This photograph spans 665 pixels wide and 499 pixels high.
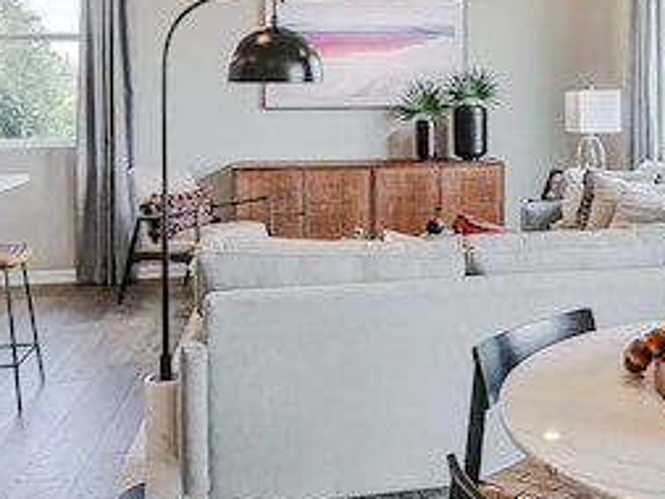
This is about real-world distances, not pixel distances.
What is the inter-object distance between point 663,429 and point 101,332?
425cm

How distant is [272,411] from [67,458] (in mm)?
1168

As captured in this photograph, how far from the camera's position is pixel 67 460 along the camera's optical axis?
366 cm

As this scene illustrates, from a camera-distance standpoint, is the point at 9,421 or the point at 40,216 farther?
the point at 40,216

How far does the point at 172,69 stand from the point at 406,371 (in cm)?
416

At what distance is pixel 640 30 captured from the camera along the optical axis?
5831 mm

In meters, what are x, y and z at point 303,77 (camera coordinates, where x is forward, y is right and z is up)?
(3.18, -0.10, 0.60)

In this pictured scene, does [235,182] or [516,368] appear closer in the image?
[516,368]

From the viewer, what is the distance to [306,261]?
292 centimetres

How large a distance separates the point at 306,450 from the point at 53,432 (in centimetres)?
146

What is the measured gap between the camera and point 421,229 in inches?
251

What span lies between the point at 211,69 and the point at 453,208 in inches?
77.1

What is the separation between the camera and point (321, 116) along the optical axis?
6.63m

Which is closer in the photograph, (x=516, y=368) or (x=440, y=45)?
(x=516, y=368)

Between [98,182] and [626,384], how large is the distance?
515 cm

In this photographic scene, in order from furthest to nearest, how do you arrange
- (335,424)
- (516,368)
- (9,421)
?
1. (9,421)
2. (335,424)
3. (516,368)

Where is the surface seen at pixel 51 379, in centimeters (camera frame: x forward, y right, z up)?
(460, -127, -58)

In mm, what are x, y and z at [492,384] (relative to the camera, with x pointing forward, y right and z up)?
(2041, 357, -295)

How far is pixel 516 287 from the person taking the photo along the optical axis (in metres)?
2.92

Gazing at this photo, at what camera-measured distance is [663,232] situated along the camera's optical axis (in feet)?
10.1

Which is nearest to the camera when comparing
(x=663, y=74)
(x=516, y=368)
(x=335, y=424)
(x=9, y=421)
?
(x=516, y=368)

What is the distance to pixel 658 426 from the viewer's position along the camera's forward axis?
1576 mm

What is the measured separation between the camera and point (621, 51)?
21.3ft
